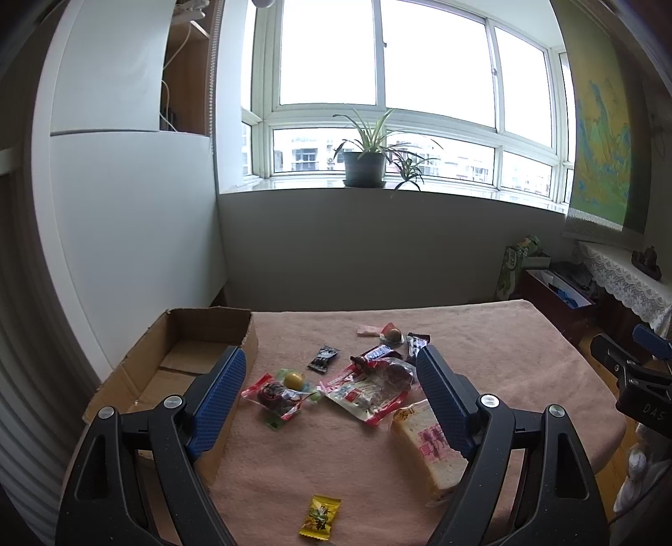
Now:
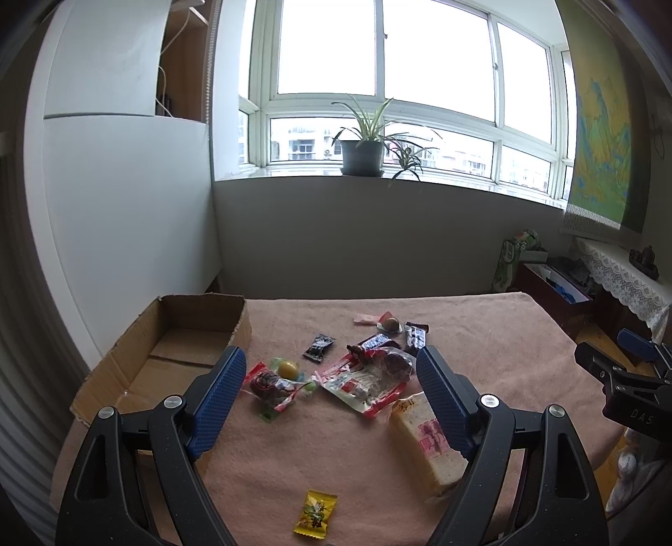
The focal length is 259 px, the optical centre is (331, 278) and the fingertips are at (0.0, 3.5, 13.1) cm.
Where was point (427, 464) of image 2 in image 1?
[427, 469]
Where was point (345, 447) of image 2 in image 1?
[350, 454]
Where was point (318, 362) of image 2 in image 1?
[322, 372]
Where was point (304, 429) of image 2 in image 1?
[310, 436]
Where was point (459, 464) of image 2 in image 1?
[458, 468]
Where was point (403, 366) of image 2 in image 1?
[405, 376]
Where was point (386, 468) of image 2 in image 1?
[389, 473]
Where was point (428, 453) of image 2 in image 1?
[428, 459]
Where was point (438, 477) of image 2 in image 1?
[437, 482]
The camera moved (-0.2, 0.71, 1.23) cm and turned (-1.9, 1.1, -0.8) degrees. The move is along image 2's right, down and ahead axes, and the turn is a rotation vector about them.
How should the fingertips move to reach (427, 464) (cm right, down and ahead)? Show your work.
Match in image 1: (427, 469)
Lens distortion: too large to triangulate
Estimated depth ≈ 17.3 cm
Right of the camera ≈ 8.5 cm
Down from the camera ≈ 16.4 cm
From the fingertips = (right, down, depth) − fingertips = (8.5, 16.4, 17.3) − (0.0, 3.5, 13.1) = (8.5, 12.9, 4.2) cm
Is that point where the fingertips would close? no
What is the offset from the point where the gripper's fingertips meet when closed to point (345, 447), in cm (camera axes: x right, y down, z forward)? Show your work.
Match in image 1: (350, 454)
Lens distortion: too large to triangulate
Estimated depth ≈ 22.0 cm
Right of the camera ≈ 1.5 cm
Down from the camera ≈ 17.0 cm
From the fingertips = (right, down, depth) − fingertips = (1.5, 17.0, 22.0) − (0.0, 3.5, 13.1) = (1.5, 13.5, 8.9) cm
Is that point where the fingertips would close? no
